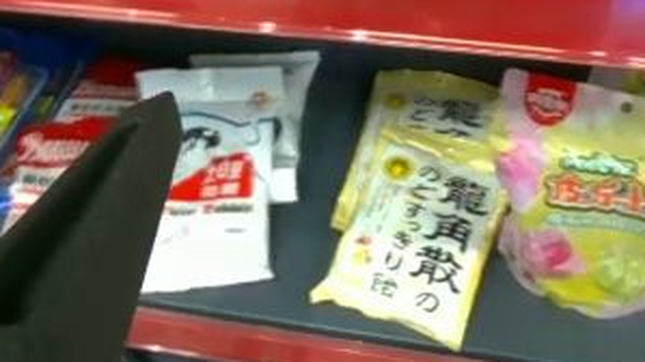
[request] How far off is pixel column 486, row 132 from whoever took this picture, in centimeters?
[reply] It's about 67.4 cm away.
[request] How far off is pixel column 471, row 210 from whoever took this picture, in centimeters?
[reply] It's about 62.8 cm away.
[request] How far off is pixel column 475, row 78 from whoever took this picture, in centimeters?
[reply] It's about 71.8 cm away.
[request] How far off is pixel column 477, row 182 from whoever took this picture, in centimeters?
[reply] It's about 64.1 cm away.
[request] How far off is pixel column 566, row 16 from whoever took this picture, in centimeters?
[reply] It's about 23.6 cm away.
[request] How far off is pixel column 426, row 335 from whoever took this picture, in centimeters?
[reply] It's about 59.5 cm away.
